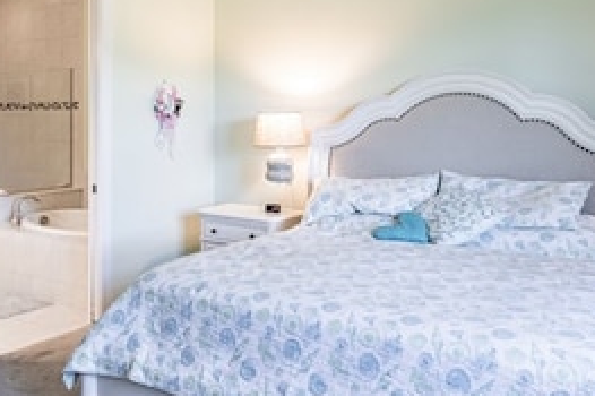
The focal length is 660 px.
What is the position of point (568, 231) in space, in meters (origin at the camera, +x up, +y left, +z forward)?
(-0.13, -1.24, 3.25)

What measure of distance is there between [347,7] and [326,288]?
244cm

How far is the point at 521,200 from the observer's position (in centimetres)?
345

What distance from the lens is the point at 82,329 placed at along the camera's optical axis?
13.8ft

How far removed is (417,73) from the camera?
4.14m

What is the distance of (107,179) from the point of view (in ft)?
13.3

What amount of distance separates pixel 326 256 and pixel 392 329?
0.89 m

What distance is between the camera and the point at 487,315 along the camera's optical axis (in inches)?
88.0

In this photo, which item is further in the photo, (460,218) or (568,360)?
(460,218)

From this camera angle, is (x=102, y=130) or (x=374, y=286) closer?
(x=374, y=286)

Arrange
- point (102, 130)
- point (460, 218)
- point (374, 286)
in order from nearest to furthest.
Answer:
point (374, 286) < point (460, 218) < point (102, 130)

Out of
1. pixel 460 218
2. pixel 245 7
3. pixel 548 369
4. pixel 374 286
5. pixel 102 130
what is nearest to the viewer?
pixel 548 369

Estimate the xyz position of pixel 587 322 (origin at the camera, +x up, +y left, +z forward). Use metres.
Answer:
(-0.36, -0.87, 2.20)

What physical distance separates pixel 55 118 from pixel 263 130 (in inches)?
113

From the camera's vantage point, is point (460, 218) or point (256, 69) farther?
point (256, 69)

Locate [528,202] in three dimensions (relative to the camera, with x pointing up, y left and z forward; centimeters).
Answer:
(0, -112, 341)

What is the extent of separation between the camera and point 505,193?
3.54 meters

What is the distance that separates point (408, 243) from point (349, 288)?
92 cm

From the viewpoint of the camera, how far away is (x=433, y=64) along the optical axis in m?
4.09

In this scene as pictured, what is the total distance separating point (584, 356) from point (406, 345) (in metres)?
0.48

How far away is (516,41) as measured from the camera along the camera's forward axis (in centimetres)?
385

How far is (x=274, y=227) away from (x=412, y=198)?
0.91 metres

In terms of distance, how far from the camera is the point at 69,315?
4.48 metres
